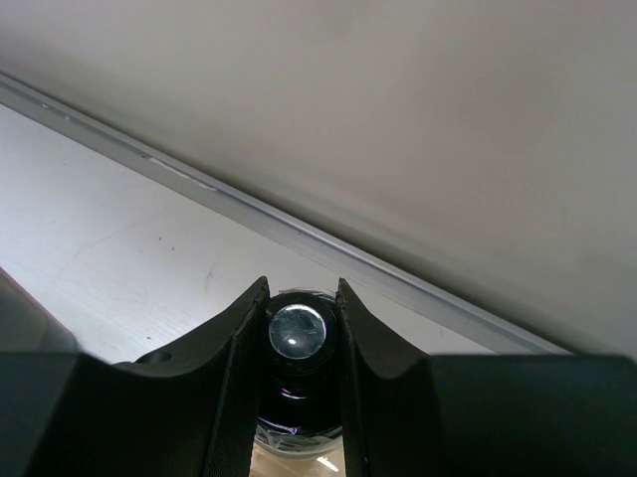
Q: Say which is nearer to the lens: point x=126, y=308 or point x=244, y=315.
A. point x=126, y=308
B. point x=244, y=315
A: B
Q: Please report the distance between the lens and point x=133, y=310.
A. 56 centimetres
B. 35 centimetres
A: B
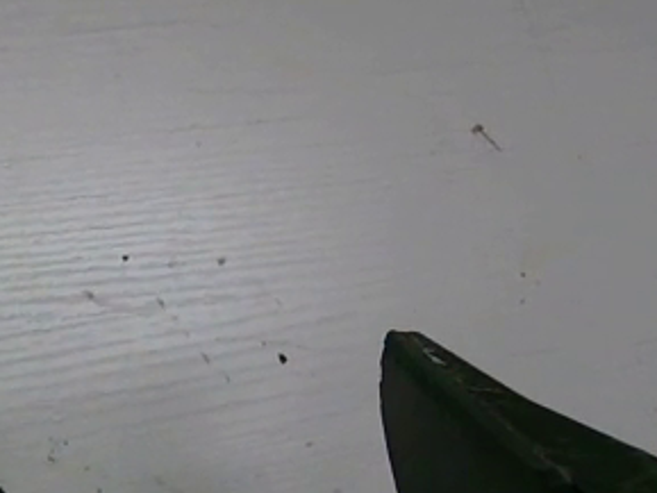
Q: Please report the distance between the lens and point x=42, y=26.
A. 15 centimetres
B. 24 centimetres
A: B
